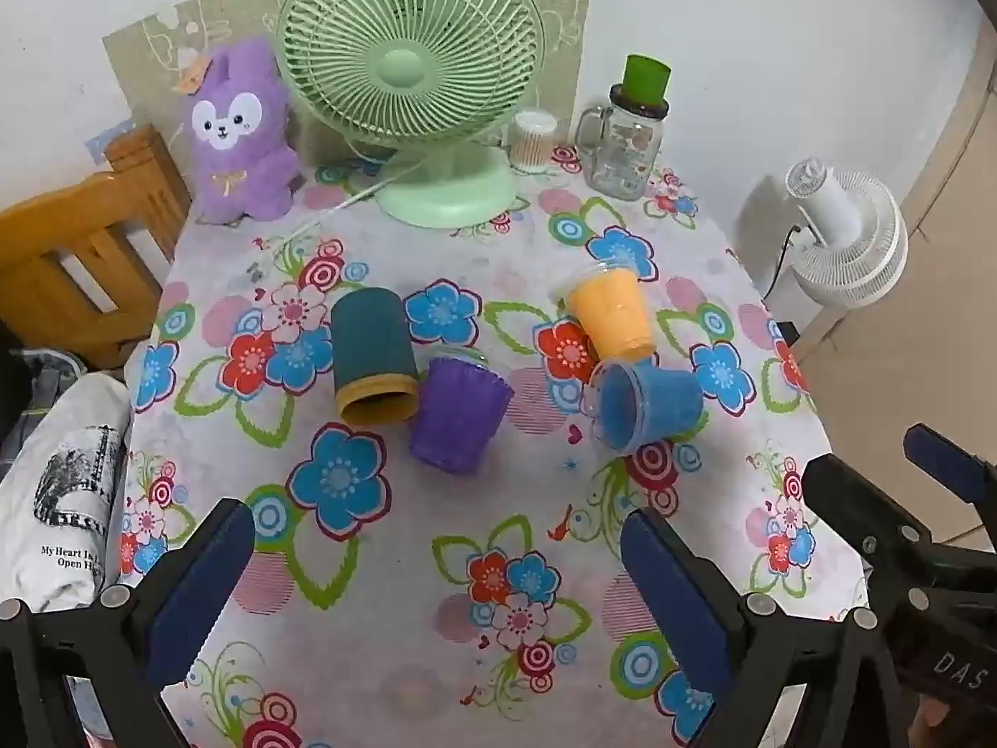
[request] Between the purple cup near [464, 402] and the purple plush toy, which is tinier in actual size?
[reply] the purple cup
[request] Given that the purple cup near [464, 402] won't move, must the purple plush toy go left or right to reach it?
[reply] right
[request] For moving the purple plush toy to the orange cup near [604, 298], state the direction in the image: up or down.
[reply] down
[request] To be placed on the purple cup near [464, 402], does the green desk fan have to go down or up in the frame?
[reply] down
